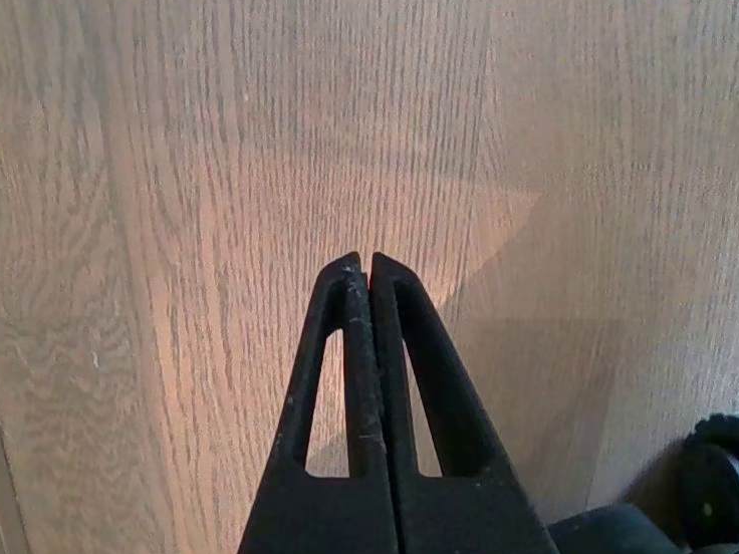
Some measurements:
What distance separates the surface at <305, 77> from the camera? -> Close to 427 millimetres.
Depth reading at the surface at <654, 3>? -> I'd say 433 millimetres.
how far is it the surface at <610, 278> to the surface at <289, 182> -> Roughly 247 millimetres.
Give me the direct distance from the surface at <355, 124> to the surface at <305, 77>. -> Approximately 45 millimetres.
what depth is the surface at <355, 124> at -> It's 443 millimetres away.
